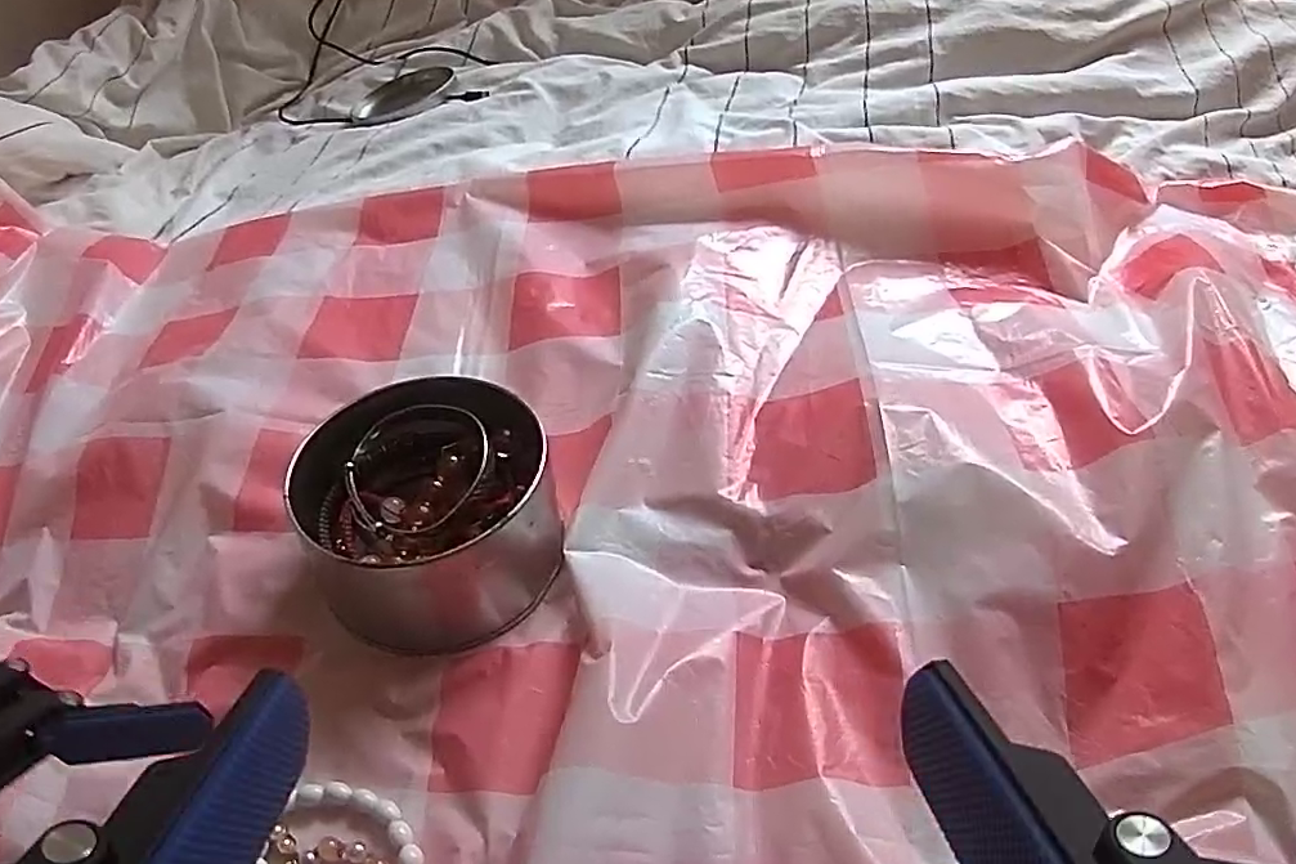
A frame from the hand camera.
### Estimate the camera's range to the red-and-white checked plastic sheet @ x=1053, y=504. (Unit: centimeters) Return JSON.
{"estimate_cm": 24}

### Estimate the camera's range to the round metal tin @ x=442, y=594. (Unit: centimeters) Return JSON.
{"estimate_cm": 25}

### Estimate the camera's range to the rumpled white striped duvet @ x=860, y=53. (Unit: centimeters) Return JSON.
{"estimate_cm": 57}

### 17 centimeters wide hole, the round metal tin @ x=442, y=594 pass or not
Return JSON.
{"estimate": true}

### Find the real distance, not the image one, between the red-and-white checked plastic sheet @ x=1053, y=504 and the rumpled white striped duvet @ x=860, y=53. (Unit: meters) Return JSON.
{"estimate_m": 0.49}

